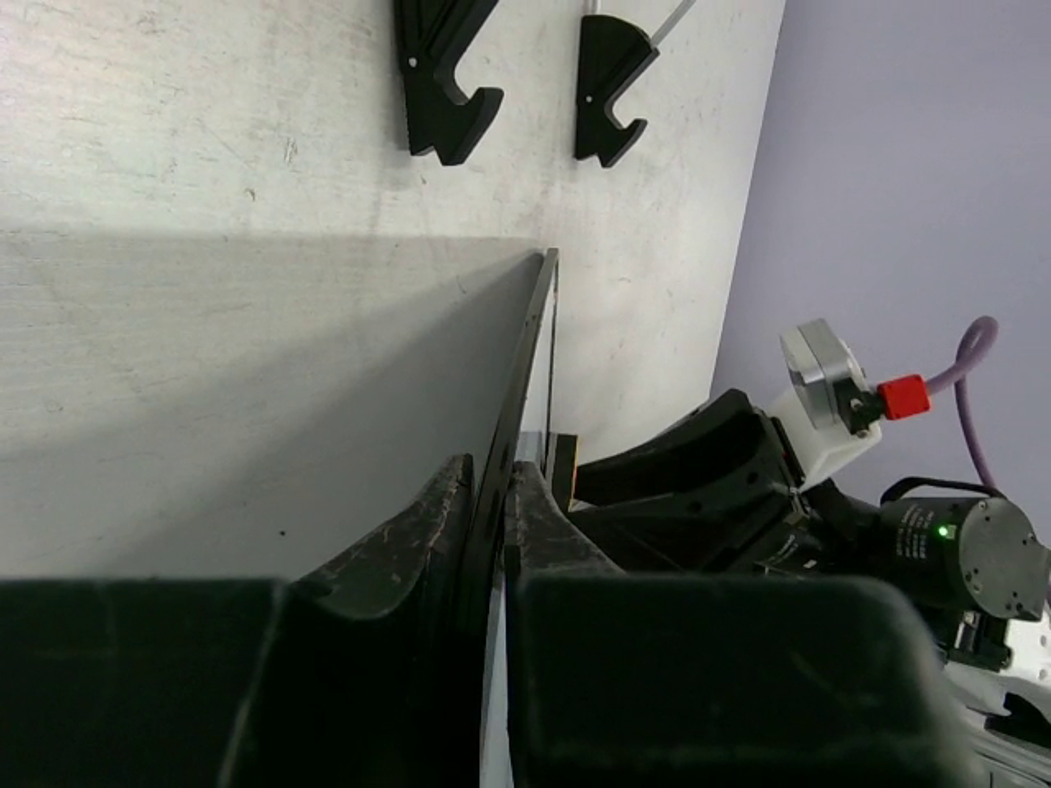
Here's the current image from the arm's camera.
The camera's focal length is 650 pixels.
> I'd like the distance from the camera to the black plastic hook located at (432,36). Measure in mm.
219 millimetres.
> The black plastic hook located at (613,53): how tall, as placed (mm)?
32 millimetres.
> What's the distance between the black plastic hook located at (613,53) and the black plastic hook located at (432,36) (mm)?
147 millimetres.
